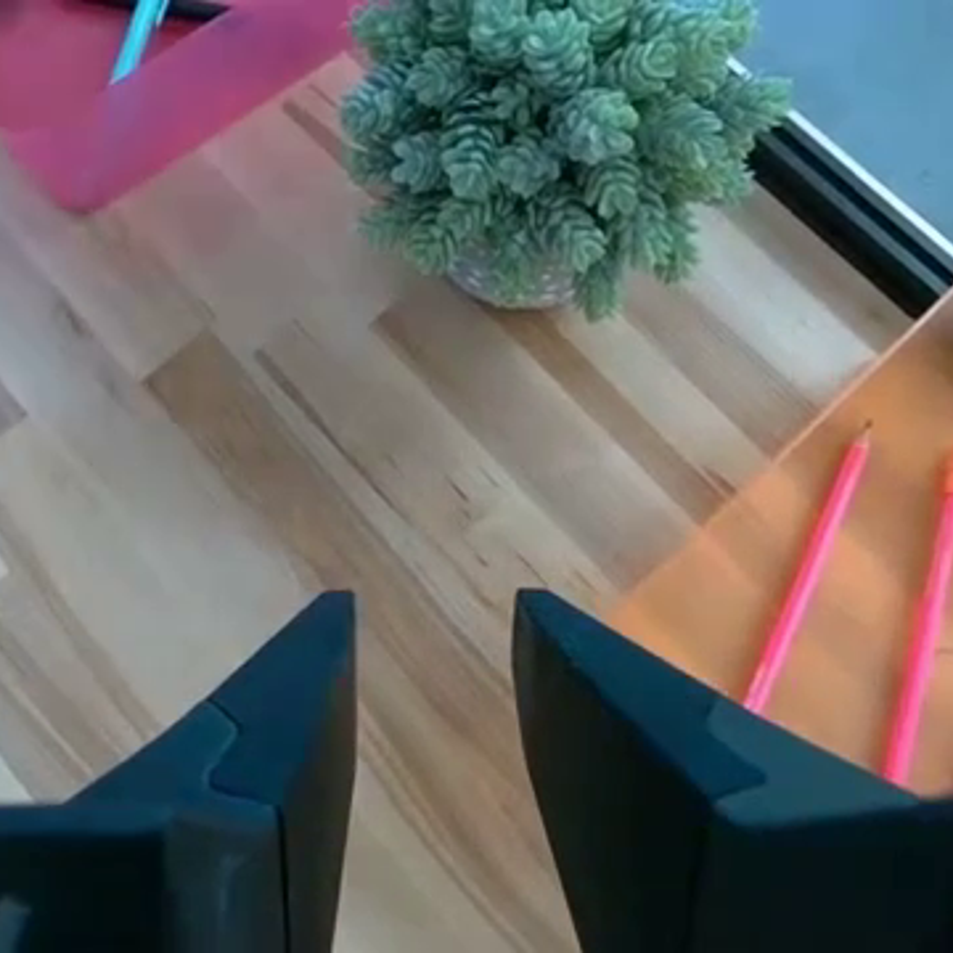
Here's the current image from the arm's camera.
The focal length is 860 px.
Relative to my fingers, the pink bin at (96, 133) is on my left.
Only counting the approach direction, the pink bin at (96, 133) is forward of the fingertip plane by 12.6 inches.
